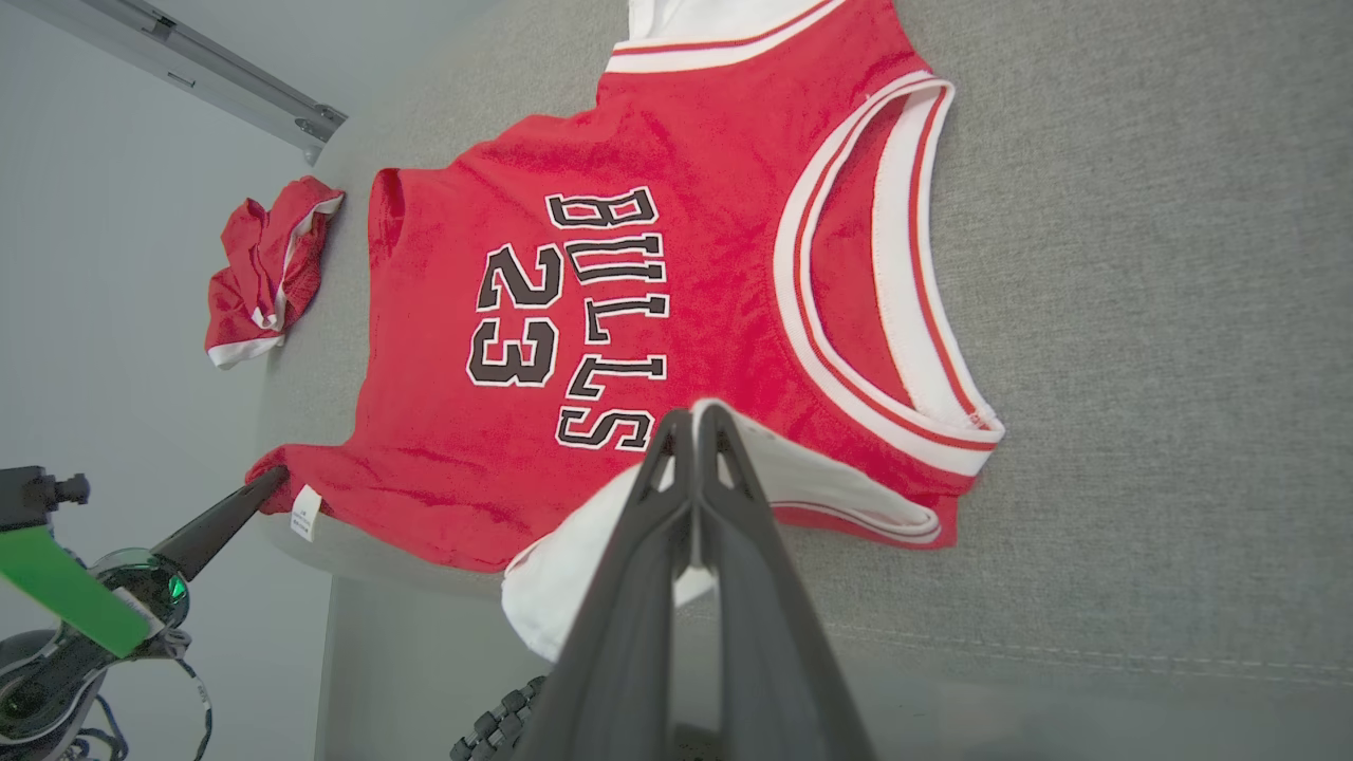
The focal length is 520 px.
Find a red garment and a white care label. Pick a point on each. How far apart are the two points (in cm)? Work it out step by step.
Red garment: at (260, 292), depth: about 50.8 cm
White care label: at (308, 500), depth: about 33.0 cm
Difference across the image: about 24.1 cm
Depth difference = 50.8 - 33.0 = 17.8 cm
Distance = sqrt(difference across the image^2 + depth difference^2) = sqrt(24.1^2 + 17.8^2) = 30.0 cm
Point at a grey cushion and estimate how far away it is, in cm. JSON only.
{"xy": [1144, 202], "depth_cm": 18.8}
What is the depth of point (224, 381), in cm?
82.2
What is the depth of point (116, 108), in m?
0.735
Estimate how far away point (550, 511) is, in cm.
29.5
